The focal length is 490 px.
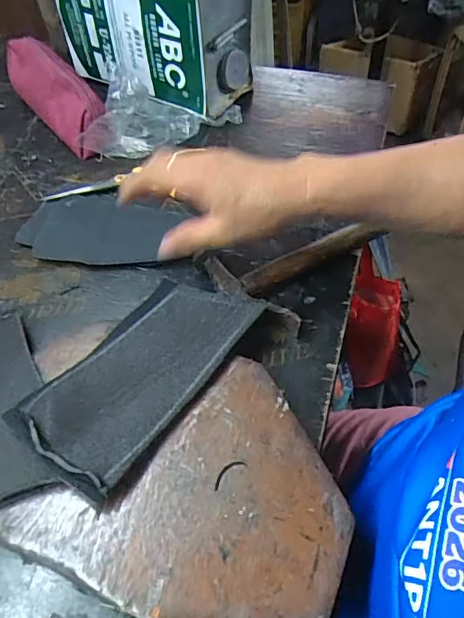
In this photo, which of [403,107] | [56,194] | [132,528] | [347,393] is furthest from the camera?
[403,107]

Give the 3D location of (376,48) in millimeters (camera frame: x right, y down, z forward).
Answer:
(411, -741, 1370)

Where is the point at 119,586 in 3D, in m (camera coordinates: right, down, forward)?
(-0.064, 0.159, 0.291)

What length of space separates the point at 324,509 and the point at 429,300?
42.41 inches

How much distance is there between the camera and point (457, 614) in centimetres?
20.9

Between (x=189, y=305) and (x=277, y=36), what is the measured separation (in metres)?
2.091

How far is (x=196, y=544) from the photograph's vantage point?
301mm

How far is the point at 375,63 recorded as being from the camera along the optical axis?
1.447 meters

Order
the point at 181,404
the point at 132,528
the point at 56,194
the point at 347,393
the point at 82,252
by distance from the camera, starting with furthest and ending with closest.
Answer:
the point at 347,393, the point at 56,194, the point at 82,252, the point at 181,404, the point at 132,528

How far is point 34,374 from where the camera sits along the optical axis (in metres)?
0.369

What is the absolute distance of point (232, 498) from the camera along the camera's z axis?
0.317m

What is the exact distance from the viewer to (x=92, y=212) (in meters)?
0.514

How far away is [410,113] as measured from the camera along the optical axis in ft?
5.134

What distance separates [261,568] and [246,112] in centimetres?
51.7

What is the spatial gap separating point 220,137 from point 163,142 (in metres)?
0.068

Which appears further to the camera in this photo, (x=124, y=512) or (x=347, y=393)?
(x=347, y=393)

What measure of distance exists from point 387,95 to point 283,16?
64.34 inches

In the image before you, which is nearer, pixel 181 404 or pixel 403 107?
pixel 181 404

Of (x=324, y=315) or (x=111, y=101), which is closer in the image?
(x=324, y=315)

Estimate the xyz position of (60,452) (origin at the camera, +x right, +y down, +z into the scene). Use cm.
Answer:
(-10.9, 9.1, 32.2)

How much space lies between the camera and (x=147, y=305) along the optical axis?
409 millimetres

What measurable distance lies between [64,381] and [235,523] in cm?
15.5

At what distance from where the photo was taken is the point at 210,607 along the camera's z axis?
0.921 ft
